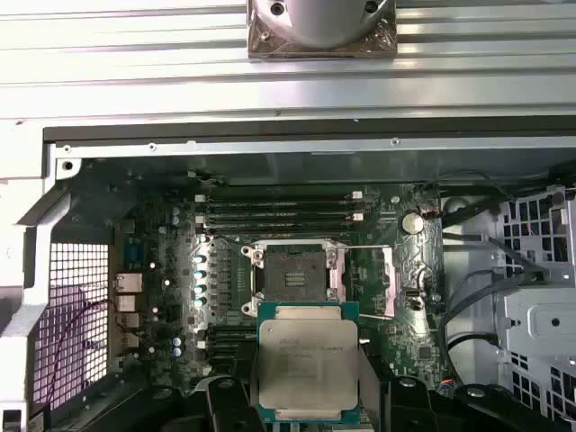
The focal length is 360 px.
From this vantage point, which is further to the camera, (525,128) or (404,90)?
(404,90)

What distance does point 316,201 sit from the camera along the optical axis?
346 millimetres

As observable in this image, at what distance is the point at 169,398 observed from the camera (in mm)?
101

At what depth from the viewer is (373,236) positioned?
344mm

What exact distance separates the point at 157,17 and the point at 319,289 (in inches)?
13.37

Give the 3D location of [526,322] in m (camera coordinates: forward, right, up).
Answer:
(0.256, 0.175, -0.074)

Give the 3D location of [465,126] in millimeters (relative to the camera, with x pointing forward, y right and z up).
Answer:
(200, 101, 53)

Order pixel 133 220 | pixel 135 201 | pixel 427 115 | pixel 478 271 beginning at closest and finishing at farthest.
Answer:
pixel 135 201 → pixel 133 220 → pixel 478 271 → pixel 427 115

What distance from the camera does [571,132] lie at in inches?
7.79

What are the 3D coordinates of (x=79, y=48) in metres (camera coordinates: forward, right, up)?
(0.385, -0.225, 0.187)

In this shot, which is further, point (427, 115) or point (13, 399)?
point (427, 115)

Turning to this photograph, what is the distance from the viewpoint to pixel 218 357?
1.092 feet

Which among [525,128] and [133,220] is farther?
[133,220]

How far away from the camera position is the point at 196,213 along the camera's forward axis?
13.13 inches

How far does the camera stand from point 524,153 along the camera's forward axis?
0.245 metres

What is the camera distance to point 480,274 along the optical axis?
352mm

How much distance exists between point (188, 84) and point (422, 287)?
32.0 centimetres

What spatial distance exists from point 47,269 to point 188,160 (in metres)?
0.118

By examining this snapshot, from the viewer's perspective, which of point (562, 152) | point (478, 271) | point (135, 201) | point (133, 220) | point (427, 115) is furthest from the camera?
point (427, 115)

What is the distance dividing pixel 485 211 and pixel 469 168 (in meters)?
0.087

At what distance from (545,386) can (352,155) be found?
0.828 ft

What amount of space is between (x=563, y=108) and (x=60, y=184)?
45.7cm

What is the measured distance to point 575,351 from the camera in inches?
10.01
